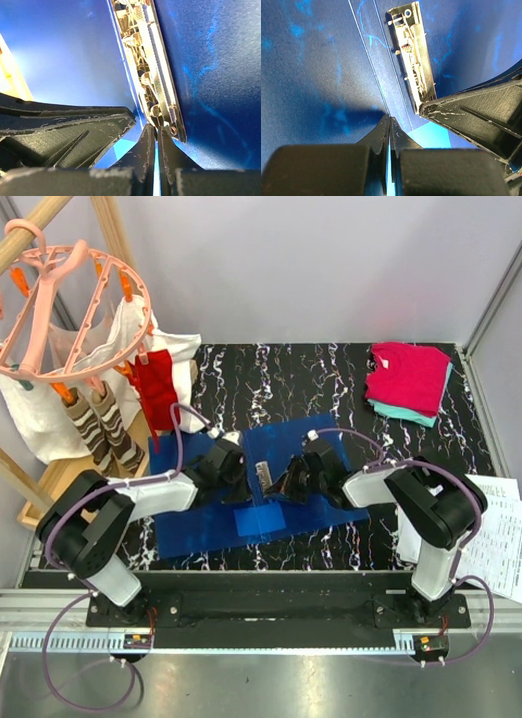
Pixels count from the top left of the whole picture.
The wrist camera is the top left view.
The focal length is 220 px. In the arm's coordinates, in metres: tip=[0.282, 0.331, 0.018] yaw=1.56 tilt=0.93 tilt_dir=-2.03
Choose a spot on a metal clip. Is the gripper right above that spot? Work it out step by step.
Metal clip: at (146, 60)
Going straight down, the gripper lands at: (165, 127)
Offset right in the picture ≈ -0.012 m
Offset up in the picture ≈ 0.047 m
Picture right, in the arm's axes = (cos(yaw), sin(yaw)) = (cos(1.56), sin(1.56)) = (0.011, 1.000)
Picture up, in the arm's axes = (-sin(yaw), cos(yaw)) = (-1.000, 0.011)
Move = offset right × picture right + offset up × picture up = -0.012 × (0.011, 1.000) + 0.047 × (-1.000, 0.011) = (-0.047, -0.011) m
Goal = tip + move = (0.282, 0.331) + (-0.047, -0.011) = (0.235, 0.320) m
Distance to move = √((-0.047)² + (-0.011)²) = 0.048 m
Lined up (within 0.02 m)? 0.048 ≥ 0.02, so no
